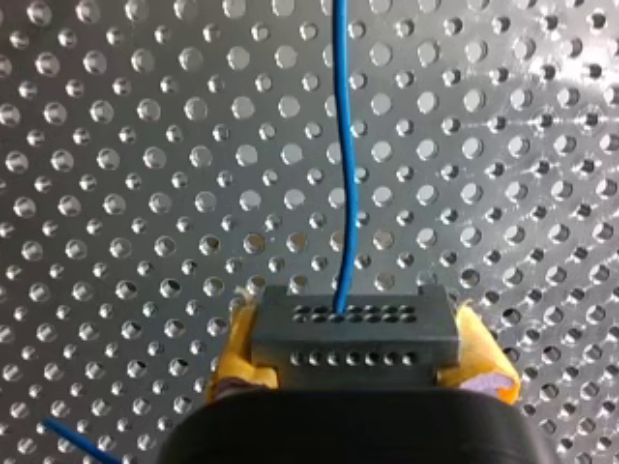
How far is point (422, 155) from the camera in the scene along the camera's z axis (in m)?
0.259

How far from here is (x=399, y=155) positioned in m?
0.257

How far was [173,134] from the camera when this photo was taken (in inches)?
10.26

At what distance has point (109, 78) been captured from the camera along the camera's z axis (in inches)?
10.01

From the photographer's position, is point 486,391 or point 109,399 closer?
point 486,391

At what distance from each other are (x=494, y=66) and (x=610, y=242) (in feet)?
0.321

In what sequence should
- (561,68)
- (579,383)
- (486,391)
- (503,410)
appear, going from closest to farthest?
(503,410) → (486,391) → (561,68) → (579,383)

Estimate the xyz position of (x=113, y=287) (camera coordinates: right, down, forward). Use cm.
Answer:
(-9.1, 2.6, 27.7)

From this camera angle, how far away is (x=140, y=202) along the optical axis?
0.874ft

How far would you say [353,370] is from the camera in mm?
116

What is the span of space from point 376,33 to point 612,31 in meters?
0.099

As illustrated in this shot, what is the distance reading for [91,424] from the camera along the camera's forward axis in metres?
0.294

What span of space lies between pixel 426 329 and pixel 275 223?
0.525ft

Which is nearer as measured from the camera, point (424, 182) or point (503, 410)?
point (503, 410)

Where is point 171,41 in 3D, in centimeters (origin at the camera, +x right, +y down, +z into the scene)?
(-5.7, -7.9, 25.0)

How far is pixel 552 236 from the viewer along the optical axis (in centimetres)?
26.7

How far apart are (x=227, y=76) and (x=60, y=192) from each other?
0.091 m

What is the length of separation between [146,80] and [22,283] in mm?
111

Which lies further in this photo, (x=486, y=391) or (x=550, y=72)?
(x=550, y=72)

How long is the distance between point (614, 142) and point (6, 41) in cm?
26.4

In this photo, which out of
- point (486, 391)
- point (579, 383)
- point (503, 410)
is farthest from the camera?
point (579, 383)

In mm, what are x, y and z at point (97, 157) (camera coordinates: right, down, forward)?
(-92, -32, 263)

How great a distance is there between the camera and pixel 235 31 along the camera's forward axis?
248 millimetres
